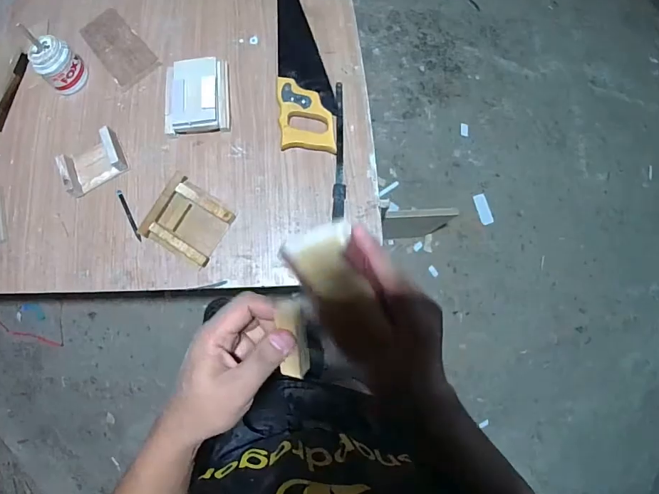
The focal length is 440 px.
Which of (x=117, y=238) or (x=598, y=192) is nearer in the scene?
(x=117, y=238)

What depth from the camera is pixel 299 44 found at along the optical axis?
774mm

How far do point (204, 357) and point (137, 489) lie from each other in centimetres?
13.7

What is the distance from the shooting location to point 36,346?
1379 millimetres

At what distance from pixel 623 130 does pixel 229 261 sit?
2057mm

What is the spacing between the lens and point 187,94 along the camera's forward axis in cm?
70.4

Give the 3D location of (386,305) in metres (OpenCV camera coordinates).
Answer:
(0.040, 0.040, 0.300)

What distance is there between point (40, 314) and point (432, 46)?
1888mm

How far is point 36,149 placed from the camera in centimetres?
72.5

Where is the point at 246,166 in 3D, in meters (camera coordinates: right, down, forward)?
(-0.141, -0.141, 0.743)

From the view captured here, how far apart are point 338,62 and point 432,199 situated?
0.873 metres

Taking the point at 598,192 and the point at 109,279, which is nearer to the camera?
the point at 109,279

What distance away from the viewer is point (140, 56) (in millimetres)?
741

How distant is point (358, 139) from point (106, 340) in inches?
47.11

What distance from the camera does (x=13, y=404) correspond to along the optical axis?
1333mm

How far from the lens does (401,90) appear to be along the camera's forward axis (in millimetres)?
1594

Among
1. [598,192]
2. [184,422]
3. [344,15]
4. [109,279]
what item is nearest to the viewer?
[184,422]

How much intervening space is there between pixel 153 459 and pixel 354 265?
218 millimetres

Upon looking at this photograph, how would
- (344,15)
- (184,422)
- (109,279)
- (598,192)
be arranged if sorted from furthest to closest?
(598,192)
(344,15)
(109,279)
(184,422)

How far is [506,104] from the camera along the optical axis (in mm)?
1663

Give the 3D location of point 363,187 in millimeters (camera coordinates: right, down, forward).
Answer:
(59, -101, 746)

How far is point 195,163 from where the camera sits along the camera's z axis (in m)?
0.736
